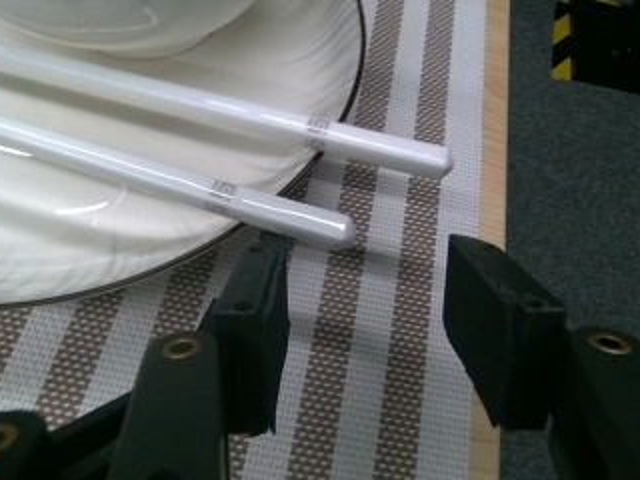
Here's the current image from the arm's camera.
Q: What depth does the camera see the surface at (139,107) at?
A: 5.8in
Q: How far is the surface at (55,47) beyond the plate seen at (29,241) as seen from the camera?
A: 1.1in
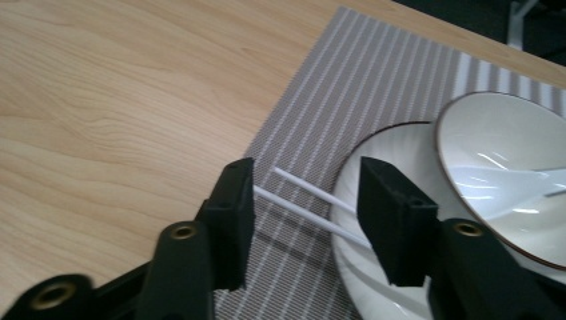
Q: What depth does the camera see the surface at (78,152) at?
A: 8.6in
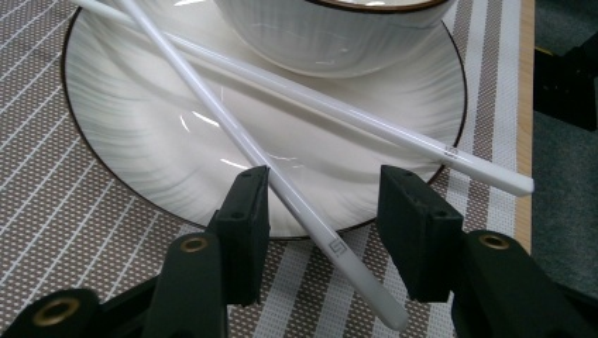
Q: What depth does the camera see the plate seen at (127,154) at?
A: 4.8in
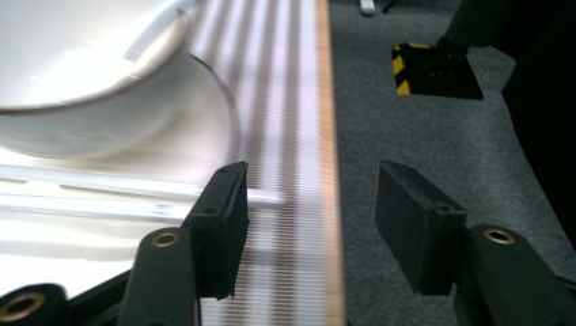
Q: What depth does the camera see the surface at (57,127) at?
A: 4.5in
